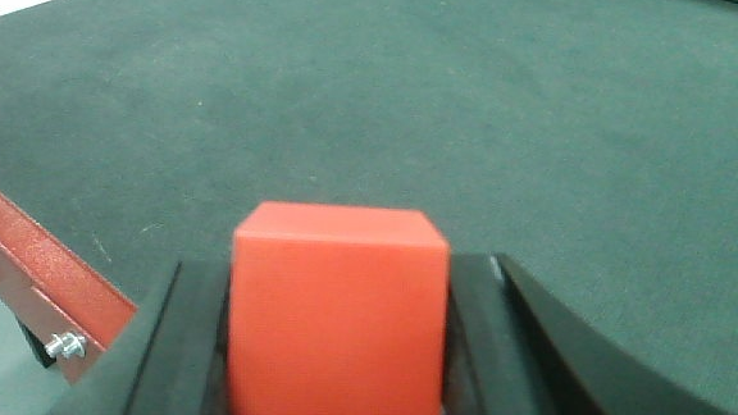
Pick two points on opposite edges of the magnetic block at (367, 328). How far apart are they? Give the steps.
Actual size: about 3.3 cm
Edge pixels: (229, 321), (444, 333)
Size in pixels = sqrt((444 - 229)^2 + (333 - 321)^2) = 215 px
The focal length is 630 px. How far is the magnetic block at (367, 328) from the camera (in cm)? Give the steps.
Distance = focal length * actual size / size in pixels = 630 * 3.3 / 215 = 9.7 cm
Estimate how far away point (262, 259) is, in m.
0.097
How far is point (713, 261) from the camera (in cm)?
47.1
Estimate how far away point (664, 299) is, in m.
0.441
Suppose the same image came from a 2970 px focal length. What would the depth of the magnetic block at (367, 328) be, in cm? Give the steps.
Distance = focal length * actual size / size in pixels = 2970 * 3.3 / 215 = 45.6 cm
